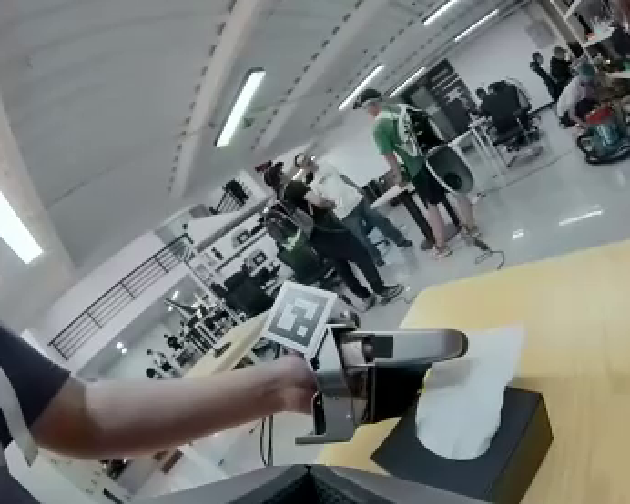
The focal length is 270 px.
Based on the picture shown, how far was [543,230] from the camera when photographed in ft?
5.895

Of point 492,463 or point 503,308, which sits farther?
point 503,308

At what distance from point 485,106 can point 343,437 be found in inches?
213.47

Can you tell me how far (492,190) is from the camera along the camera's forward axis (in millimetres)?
3333

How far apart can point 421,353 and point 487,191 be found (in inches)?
155.44

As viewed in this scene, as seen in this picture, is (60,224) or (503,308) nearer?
(503,308)

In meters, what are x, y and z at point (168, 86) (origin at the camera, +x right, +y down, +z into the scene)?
(-1.324, -1.611, 2.360)

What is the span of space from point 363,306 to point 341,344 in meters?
2.631

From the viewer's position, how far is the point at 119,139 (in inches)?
93.37

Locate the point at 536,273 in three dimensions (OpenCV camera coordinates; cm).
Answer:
(35.3, 1.7, 37.9)

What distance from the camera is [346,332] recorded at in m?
0.253

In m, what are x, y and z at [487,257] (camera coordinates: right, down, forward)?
(1.359, -0.010, 2.029)

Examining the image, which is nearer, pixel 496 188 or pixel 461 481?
pixel 461 481

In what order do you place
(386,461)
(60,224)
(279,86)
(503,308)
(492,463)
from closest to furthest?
(492,463)
(386,461)
(503,308)
(60,224)
(279,86)

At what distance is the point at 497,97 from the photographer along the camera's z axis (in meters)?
3.906

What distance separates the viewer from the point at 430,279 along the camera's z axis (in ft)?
7.908

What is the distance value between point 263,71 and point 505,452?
3.282m

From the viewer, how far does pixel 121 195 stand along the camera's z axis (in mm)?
3067

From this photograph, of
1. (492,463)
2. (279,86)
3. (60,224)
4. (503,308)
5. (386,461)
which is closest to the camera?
(492,463)

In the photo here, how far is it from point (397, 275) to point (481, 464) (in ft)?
9.732

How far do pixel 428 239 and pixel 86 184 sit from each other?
3.712 metres

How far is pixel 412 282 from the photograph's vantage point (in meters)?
2.588

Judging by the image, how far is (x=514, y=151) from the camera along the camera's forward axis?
4118 mm
